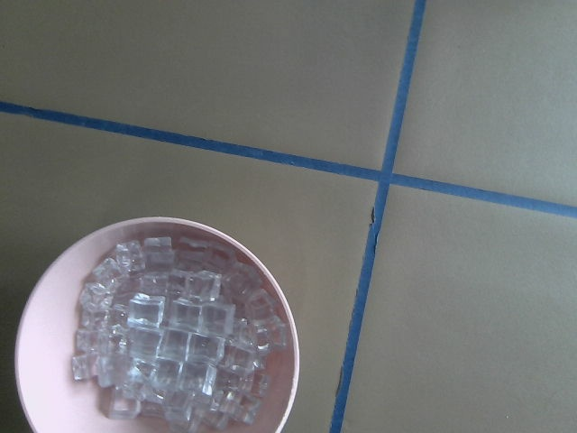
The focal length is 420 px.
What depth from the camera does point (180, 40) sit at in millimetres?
396

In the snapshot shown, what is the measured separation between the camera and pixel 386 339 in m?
0.388

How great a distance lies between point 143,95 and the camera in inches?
15.62

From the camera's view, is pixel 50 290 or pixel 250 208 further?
pixel 250 208

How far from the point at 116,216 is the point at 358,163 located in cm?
23.4

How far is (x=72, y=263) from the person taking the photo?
314mm

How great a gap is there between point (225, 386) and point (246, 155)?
0.667 feet

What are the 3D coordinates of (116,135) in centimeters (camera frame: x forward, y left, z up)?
(39.7, 16.5, 7.6)

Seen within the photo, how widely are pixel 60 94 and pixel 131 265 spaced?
0.624ft

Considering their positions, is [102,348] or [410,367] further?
[410,367]

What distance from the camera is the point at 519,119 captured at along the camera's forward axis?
386 mm

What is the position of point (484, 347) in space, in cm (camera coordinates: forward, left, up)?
(38.6, -18.1, -12.3)

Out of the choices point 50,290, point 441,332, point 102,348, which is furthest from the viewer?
point 441,332

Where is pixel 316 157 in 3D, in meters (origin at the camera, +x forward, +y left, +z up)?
(0.391, -0.026, 0.054)

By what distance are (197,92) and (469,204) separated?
275 millimetres

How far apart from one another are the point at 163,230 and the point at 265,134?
134mm

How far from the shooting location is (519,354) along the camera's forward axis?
0.385 meters

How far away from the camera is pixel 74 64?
0.399 meters

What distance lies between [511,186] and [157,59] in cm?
35.3

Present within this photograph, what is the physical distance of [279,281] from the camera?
39.1 cm

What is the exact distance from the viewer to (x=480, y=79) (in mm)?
388

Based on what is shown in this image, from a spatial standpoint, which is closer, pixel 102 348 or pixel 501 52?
pixel 102 348

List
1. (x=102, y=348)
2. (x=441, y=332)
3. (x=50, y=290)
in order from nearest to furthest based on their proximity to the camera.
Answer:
1. (x=50, y=290)
2. (x=102, y=348)
3. (x=441, y=332)
